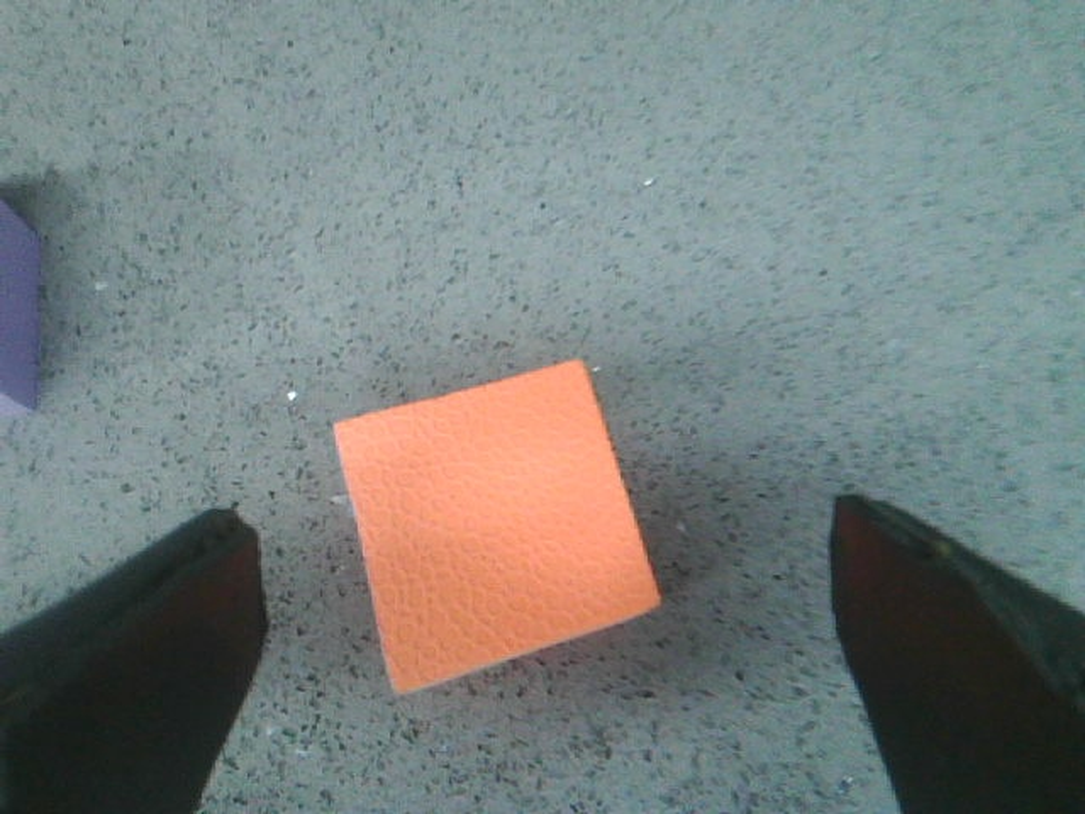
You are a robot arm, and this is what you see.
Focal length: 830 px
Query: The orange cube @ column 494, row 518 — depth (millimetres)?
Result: approximately 185 millimetres
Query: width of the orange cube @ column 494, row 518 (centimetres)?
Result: approximately 6.0 centimetres
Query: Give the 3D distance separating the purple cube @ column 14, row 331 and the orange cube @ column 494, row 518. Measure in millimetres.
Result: approximately 155 millimetres
